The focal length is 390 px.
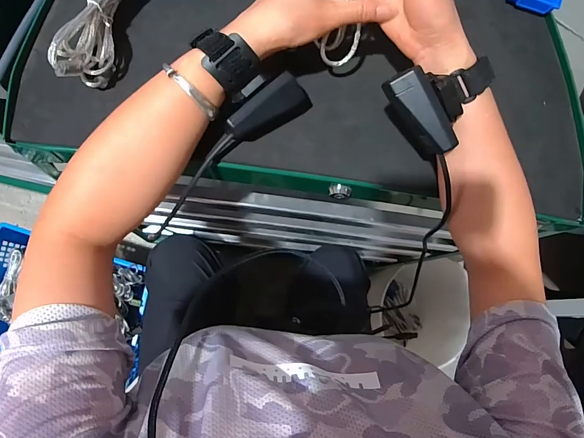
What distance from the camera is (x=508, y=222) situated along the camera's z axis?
0.988ft

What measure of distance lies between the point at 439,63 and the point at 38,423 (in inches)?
14.71

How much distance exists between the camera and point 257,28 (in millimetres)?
263

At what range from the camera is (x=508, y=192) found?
0.295 metres

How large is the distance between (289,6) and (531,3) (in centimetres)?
43.3

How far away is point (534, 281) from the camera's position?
29.9 cm

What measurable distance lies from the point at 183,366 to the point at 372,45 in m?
0.361

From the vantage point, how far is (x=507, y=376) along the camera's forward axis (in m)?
0.254

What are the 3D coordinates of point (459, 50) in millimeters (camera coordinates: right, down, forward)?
(136, -133, 265)

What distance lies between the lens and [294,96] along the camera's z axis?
0.313m

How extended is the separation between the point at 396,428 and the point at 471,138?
9.18 inches

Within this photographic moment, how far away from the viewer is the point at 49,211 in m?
0.255

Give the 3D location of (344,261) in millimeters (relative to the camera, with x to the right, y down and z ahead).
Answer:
(102, 80, 733)

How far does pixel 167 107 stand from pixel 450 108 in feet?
0.702

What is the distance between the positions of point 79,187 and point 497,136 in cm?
33.8

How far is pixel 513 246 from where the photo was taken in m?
0.302

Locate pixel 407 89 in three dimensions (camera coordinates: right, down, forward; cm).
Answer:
(8.8, -9.6, 26.9)

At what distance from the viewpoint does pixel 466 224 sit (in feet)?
1.066
